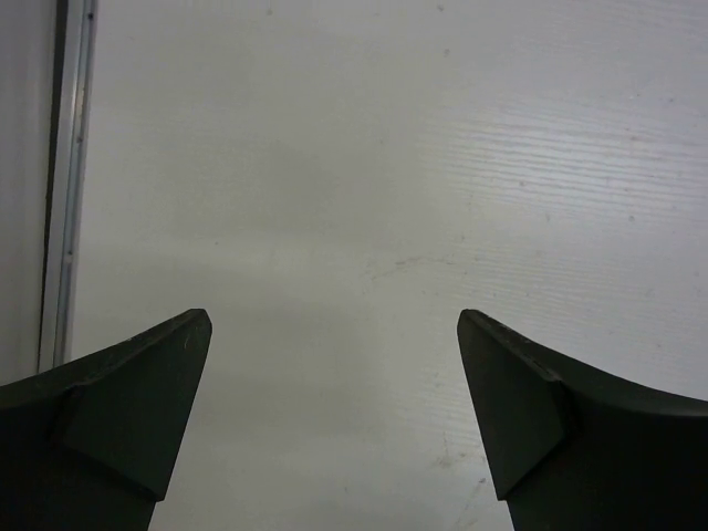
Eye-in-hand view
* **the metal edge rail near (66, 166) range from camera (centimeters):** 26
* **foreground pick, the point at (232, 318) vs the point at (118, 441):** point at (118, 441)
* **the point at (284, 299) z-depth (centimeters):** 26
* **camera-to-point at (519, 124) distance (centimeters):** 25
* **the point at (402, 266) z-depth (centimeters):** 26
* **nearer to lens (the point at (81, 136) / the point at (510, 372)):** point at (510, 372)
